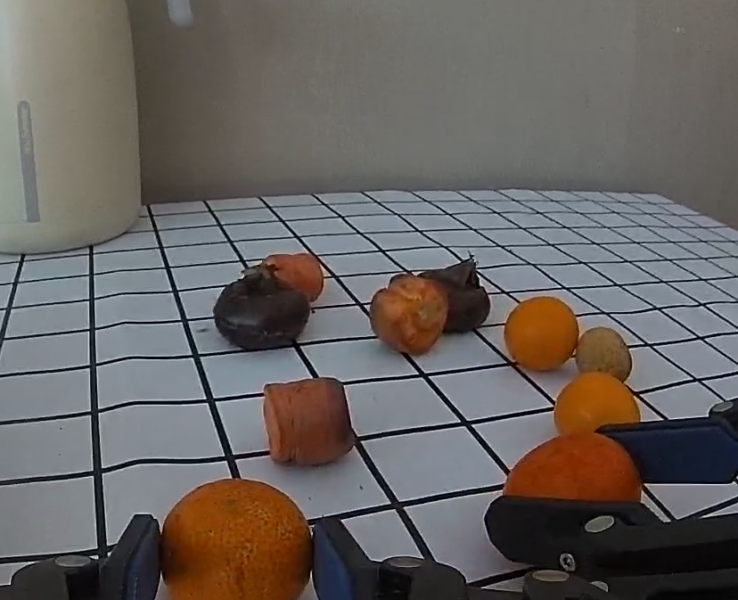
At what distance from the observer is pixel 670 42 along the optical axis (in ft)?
2.307

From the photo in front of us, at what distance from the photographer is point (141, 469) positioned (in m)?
0.215

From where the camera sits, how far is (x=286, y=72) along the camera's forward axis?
1.858ft

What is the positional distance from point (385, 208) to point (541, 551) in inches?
16.36

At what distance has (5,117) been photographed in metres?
0.368

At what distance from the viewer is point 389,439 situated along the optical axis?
0.812ft

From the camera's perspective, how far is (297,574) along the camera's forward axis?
14.1 centimetres

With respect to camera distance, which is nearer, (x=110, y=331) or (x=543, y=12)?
(x=110, y=331)

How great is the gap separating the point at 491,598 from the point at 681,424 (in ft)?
0.355

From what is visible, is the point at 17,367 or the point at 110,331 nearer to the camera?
the point at 17,367

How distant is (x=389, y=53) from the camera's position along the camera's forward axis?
59.3 centimetres

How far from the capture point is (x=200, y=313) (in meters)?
0.340

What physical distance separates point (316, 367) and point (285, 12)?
0.381m

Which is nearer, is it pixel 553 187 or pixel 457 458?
pixel 457 458

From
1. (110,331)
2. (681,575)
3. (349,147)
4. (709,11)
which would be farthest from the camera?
(709,11)

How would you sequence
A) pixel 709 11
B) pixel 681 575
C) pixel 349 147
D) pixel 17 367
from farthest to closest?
pixel 709 11 > pixel 349 147 > pixel 17 367 > pixel 681 575

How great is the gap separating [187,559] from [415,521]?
8.9cm

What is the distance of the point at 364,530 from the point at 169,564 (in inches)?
2.98

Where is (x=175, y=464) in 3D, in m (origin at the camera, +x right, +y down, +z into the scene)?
(-0.066, 0.057, 0.219)

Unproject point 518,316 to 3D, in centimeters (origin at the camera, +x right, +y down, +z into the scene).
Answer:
(7.0, 0.6, 30.5)

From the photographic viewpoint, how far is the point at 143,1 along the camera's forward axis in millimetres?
498

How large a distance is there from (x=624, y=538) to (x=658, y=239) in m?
0.491

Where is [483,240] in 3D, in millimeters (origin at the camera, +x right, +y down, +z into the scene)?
(87, -46, 499)
